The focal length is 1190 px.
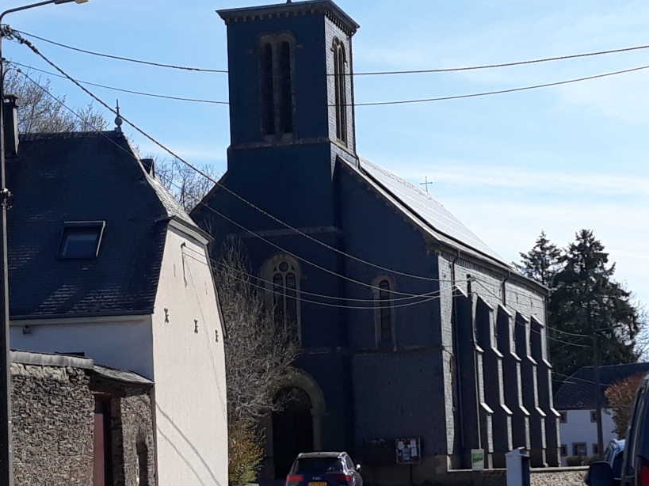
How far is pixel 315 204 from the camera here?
46.9 metres

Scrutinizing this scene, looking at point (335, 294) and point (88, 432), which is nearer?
point (88, 432)

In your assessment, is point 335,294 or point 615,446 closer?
point 615,446

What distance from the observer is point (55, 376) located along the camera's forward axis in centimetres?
1854

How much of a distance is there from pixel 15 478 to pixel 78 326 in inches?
357

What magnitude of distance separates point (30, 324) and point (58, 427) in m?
8.04

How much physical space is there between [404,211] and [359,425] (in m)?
8.42

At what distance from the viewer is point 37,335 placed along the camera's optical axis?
86.0 feet

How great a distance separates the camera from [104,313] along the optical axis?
1013 inches

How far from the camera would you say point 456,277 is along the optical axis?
4845 cm

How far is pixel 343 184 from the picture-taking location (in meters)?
47.3

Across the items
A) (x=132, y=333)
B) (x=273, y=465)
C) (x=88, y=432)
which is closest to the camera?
(x=88, y=432)

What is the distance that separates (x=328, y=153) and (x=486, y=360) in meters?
11.3

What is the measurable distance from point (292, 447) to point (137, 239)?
2074cm

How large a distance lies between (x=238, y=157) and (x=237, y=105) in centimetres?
213

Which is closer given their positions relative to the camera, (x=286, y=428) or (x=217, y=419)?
(x=217, y=419)

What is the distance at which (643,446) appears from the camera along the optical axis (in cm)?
651

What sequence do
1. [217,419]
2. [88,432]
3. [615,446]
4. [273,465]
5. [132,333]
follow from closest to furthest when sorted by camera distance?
1. [615,446]
2. [88,432]
3. [132,333]
4. [217,419]
5. [273,465]

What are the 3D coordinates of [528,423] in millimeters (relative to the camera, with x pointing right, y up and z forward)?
(9645, -8507, 56423)

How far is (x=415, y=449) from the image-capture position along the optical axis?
4443 cm

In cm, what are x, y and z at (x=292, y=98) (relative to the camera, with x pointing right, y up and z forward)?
(-126, 577, 4737)

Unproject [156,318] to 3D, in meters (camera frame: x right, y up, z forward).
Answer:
(-3.68, -1.66, 25.99)

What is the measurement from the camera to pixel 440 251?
46395 millimetres
